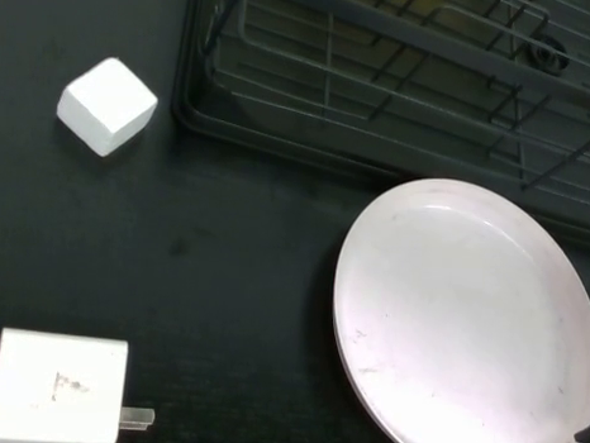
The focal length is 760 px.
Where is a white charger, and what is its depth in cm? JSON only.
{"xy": [56, 391], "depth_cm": 33.9}
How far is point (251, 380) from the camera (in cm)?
41.1
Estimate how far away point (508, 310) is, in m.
0.510
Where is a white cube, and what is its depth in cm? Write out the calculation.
Location: (106, 105)
Opposite edges: (76, 136), (136, 76)
Span in the image = √((136 - 76)² + (136 - 76)²) = 85 px
True span ≈ 4.7 cm
Depth = focal length · true span / span in the image = 760 · 4.7 / 85 = 42.0 cm
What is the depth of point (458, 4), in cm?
62.3
